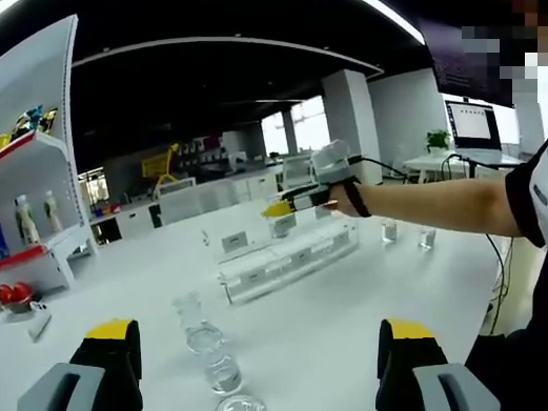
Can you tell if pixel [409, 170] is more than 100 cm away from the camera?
Yes.
